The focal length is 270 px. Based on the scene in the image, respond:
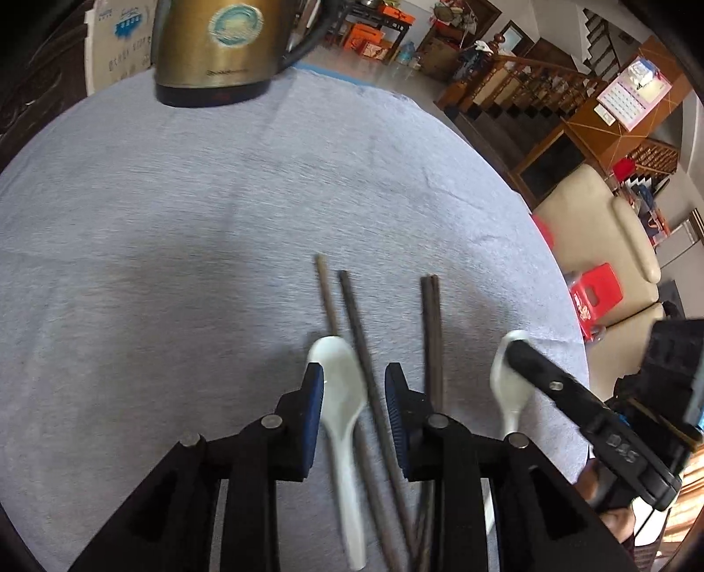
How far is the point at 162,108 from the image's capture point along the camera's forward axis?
0.180 metres

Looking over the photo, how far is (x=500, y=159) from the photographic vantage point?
6.115 feet

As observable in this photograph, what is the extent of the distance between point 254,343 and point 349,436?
0.073 m

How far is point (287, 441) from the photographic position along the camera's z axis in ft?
0.229

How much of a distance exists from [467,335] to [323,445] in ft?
0.450

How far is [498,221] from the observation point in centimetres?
30.5

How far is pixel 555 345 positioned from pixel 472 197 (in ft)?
0.694

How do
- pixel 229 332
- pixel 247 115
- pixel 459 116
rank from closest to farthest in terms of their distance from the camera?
pixel 229 332 < pixel 247 115 < pixel 459 116

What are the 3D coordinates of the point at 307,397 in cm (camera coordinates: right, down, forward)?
(-1.5, 3.3, 8.8)

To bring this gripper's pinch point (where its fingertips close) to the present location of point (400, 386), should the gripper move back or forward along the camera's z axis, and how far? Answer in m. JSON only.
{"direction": "back", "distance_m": 0.038}

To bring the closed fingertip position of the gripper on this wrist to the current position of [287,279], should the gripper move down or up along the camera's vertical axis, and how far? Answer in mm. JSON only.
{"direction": "up", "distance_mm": 49}

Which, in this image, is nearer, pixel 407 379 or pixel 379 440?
pixel 379 440

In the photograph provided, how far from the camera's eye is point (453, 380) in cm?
17.9

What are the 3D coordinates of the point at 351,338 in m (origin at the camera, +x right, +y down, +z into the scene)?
(0.000, 0.022, 0.163)

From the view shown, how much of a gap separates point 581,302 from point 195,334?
1.627m

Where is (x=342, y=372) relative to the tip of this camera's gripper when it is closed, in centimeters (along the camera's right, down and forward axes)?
(-0.5, 0.5, 1.8)

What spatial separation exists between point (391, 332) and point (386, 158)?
0.193m

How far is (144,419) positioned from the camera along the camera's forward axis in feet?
0.324

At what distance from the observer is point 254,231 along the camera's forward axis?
166mm

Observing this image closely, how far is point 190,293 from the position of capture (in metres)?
0.135

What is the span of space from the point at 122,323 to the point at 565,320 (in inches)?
18.35

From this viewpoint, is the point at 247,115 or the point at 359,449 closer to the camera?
the point at 359,449

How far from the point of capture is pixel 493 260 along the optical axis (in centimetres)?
25.9

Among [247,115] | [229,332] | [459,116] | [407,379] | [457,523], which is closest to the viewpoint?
[457,523]

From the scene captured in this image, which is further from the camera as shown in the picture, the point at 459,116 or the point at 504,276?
the point at 459,116

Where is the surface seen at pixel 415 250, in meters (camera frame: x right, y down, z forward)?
(0.053, -0.042, 0.215)

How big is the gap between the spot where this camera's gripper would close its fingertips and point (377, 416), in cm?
4.0
